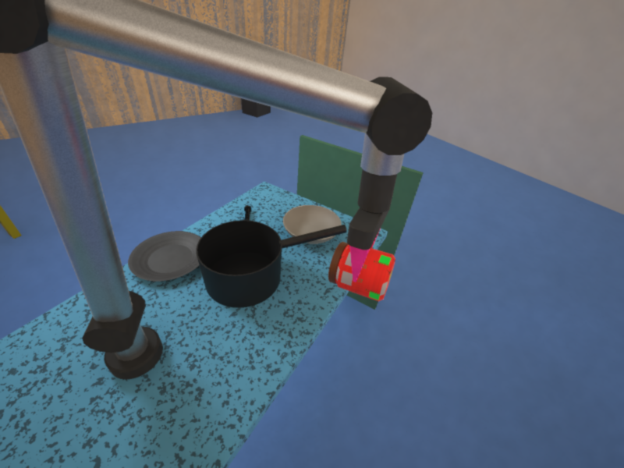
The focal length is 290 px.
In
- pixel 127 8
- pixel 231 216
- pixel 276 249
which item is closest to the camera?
pixel 127 8

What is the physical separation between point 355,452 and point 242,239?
3.026ft

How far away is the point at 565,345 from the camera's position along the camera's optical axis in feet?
5.035

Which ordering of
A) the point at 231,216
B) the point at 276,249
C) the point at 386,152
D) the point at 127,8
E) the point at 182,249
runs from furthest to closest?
1. the point at 231,216
2. the point at 182,249
3. the point at 276,249
4. the point at 386,152
5. the point at 127,8

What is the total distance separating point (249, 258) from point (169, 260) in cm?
21.4

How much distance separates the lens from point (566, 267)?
2015mm

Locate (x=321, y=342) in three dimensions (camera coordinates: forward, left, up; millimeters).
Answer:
(1437, -48, -533)

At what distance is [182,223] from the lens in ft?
6.774

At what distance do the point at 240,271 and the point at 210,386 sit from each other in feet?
0.978

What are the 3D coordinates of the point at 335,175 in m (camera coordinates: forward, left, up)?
(1.302, -0.106, 0.258)

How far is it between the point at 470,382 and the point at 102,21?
165.7 centimetres

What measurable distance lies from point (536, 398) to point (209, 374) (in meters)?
1.480

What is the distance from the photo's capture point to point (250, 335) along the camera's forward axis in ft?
2.130

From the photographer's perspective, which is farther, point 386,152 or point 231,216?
point 231,216

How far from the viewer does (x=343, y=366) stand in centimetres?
135.1

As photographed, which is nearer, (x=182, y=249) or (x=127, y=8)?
(x=127, y=8)

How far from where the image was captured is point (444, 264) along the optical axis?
1949mm

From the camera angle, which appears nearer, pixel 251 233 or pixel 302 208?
pixel 251 233

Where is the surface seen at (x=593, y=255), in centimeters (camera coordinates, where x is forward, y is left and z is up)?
(214.7, -206.4, -15.7)

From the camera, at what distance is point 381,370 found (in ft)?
4.432

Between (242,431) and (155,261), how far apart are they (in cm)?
49.3

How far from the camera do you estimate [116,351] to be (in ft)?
1.664

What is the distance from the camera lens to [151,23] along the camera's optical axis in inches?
10.03
